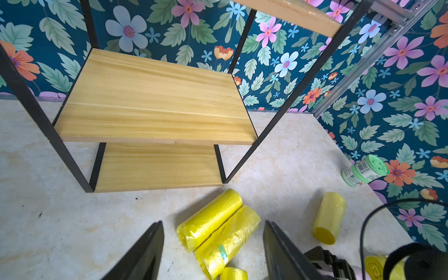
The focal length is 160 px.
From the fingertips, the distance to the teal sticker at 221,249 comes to 22 cm.
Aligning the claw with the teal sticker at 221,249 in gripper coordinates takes 1 cm right and 20 cm down.
